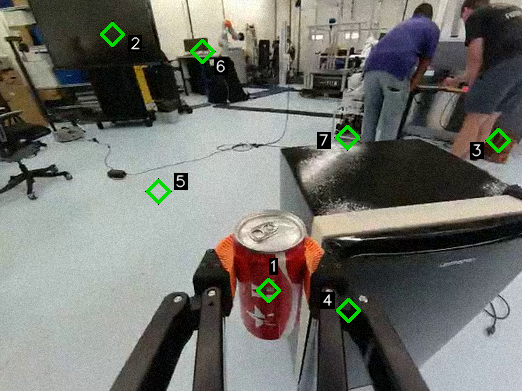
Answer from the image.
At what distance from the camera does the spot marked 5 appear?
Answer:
Roughly 2.03 m.
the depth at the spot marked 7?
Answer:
I'd say 2.96 m.
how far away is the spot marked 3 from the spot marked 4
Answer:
That's roughly 3.47 m.
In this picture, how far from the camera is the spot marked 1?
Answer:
Its depth is about 0.16 m.
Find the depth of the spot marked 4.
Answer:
I'd say 0.11 m.
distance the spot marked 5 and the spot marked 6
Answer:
Roughly 5.82 m.
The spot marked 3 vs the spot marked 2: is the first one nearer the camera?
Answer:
Yep.
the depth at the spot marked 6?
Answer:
Depth: 6.19 m.
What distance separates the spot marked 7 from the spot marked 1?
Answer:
It comes to 3.18 m.
